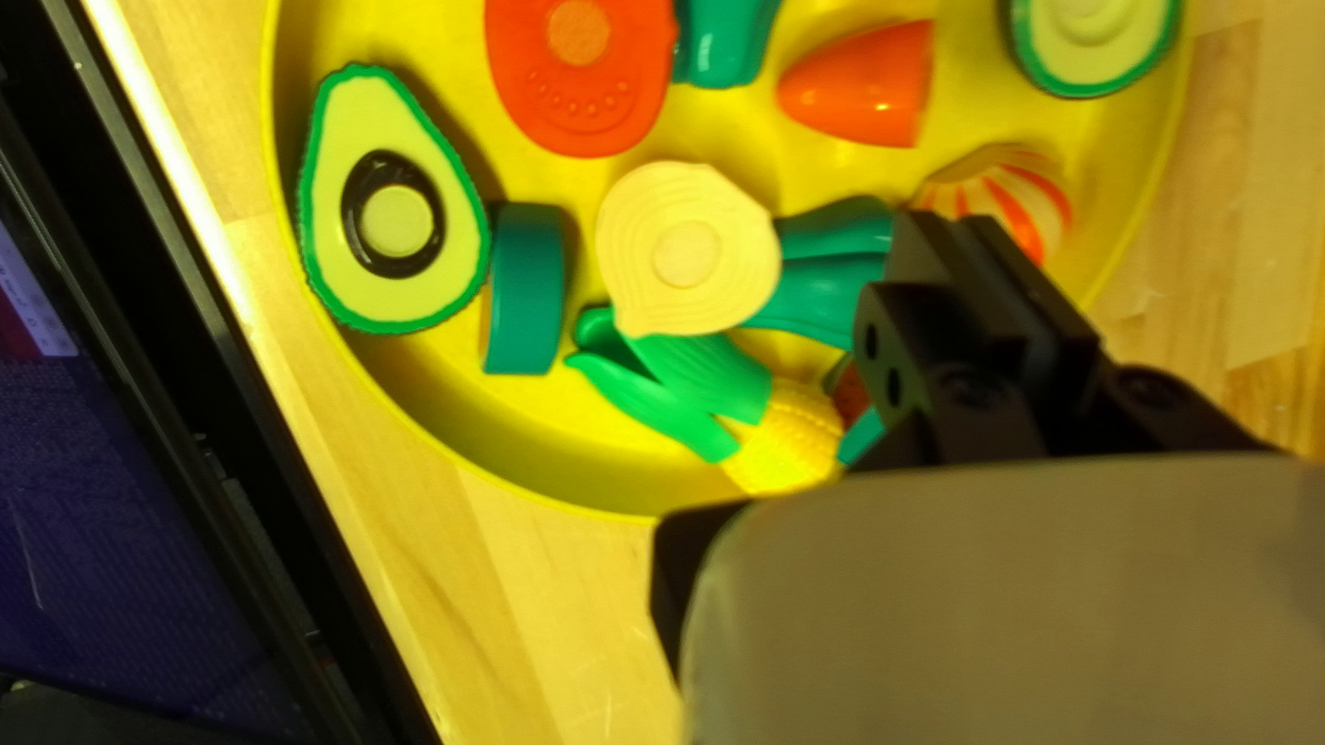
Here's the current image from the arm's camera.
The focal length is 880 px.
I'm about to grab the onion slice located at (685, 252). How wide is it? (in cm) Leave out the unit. 4.8
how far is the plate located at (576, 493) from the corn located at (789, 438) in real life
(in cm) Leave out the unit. 17.9
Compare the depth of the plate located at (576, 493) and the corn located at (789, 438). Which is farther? plate
